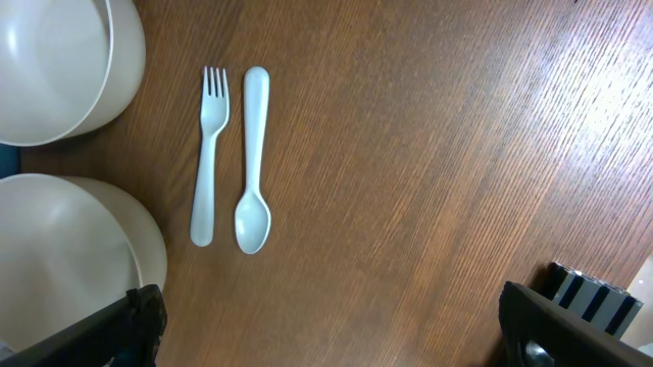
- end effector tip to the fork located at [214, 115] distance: 23.6 cm
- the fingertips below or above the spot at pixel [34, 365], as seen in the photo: above
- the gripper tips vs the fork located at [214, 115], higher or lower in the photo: lower
